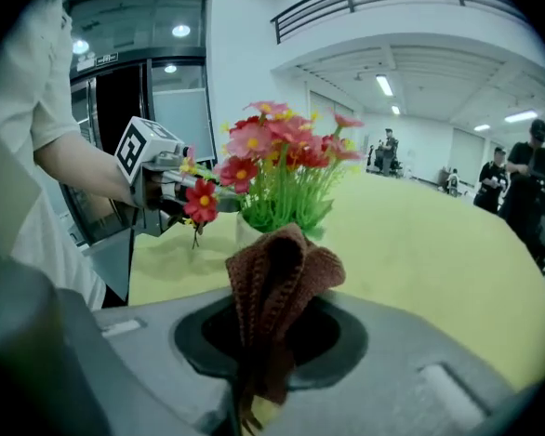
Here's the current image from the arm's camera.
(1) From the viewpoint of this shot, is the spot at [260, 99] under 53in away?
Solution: No
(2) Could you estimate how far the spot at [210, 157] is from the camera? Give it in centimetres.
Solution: 236.0
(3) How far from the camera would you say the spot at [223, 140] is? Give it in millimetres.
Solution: 2092
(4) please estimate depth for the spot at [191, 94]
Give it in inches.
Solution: 65.3
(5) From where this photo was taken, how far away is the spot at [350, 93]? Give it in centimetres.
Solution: 327.7
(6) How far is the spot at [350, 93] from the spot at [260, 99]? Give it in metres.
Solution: 3.503
